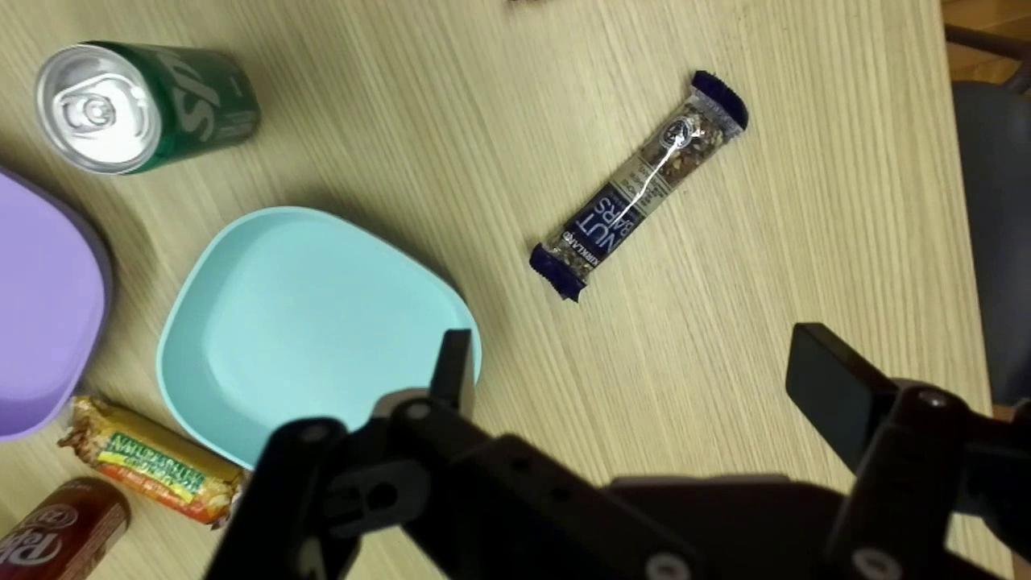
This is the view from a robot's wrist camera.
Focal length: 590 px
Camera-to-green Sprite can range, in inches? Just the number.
10.9
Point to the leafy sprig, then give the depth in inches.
Can't see any leafy sprig.
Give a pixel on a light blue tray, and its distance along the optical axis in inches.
(298,314), 15.5in
